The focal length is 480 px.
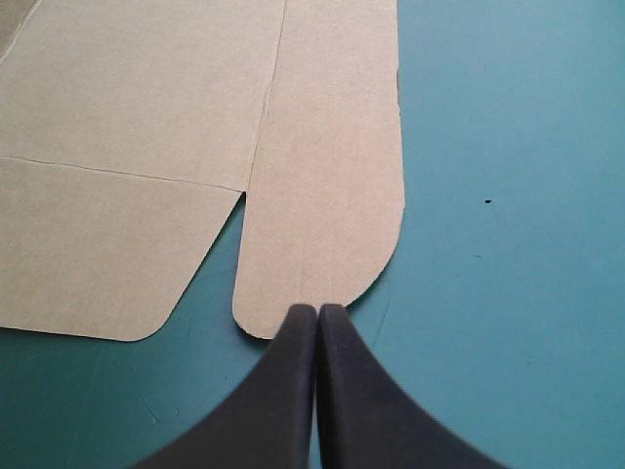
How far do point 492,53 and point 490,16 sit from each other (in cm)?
4.7

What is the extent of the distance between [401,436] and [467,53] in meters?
0.314

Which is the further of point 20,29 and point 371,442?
point 20,29

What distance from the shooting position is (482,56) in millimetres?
329

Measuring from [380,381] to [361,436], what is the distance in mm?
18

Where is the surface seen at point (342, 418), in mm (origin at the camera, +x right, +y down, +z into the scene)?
(5, 31, 72)

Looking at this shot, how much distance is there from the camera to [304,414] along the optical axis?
0.242 ft

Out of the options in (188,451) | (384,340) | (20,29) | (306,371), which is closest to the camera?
(188,451)

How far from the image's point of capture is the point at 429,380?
0.208 meters

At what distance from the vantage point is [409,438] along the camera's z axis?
6.7 centimetres

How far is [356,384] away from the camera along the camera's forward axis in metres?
0.082

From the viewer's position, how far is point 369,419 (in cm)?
7.2

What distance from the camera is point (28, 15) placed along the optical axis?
32.1 centimetres

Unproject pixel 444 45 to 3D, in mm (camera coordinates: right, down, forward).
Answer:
(92, -115, 336)

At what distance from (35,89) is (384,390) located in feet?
0.941

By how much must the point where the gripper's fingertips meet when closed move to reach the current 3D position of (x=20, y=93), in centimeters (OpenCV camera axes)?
(-17.1, -10.1, 16.1)

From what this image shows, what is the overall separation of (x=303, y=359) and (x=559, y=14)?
0.374 m

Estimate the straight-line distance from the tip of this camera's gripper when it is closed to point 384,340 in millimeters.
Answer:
103

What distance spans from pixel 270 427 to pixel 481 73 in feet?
0.979

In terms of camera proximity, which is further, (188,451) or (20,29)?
(20,29)

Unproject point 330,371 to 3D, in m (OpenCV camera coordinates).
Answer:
(0.003, 0.029, 0.087)

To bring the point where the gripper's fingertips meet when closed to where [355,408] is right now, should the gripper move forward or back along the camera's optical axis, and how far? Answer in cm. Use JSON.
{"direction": "back", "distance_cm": 4.8}

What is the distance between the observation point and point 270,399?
0.077 meters

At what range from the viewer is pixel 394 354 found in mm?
214

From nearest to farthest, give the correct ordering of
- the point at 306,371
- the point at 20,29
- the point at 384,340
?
the point at 306,371 < the point at 384,340 < the point at 20,29
